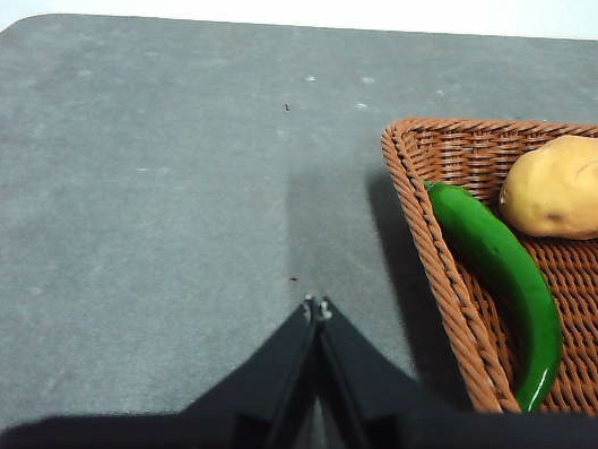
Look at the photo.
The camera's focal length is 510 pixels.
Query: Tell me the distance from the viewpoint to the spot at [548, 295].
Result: Roughly 254 mm
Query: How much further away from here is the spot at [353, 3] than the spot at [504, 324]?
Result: Roughly 446 mm
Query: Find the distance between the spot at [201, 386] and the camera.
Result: Roughly 246 mm
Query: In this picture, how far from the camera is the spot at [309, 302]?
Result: Roughly 130 mm
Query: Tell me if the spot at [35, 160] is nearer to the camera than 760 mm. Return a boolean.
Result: True
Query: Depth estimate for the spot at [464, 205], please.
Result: Roughly 306 mm
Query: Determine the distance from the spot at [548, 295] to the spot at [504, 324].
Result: Roughly 28 mm
